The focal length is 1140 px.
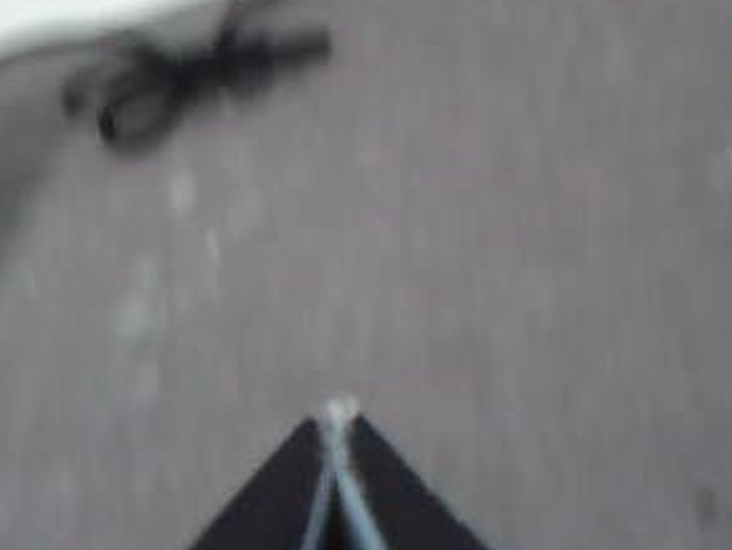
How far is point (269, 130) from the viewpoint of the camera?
56.1 centimetres

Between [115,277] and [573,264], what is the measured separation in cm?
20.4

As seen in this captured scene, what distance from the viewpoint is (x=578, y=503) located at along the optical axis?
312mm

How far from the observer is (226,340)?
42.7cm

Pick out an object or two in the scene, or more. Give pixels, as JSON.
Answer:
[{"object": "black cord", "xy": [196, 77]}]

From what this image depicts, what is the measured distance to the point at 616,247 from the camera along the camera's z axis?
15.62 inches

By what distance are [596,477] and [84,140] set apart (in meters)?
0.40

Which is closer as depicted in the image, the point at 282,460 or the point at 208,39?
the point at 282,460

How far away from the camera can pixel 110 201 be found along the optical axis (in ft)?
1.81

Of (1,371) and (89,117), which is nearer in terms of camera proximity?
(1,371)

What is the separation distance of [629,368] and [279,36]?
373 mm

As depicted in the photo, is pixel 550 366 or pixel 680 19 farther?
pixel 680 19

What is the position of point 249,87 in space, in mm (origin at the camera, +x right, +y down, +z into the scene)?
(-63, -102, 611)

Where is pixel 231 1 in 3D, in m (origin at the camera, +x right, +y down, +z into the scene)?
(-0.087, -0.179, 0.734)

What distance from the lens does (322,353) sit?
1.318 feet

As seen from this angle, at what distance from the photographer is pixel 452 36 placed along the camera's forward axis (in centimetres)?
58.1

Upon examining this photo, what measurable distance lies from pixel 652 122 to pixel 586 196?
0.05 meters

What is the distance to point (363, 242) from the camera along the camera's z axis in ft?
1.48
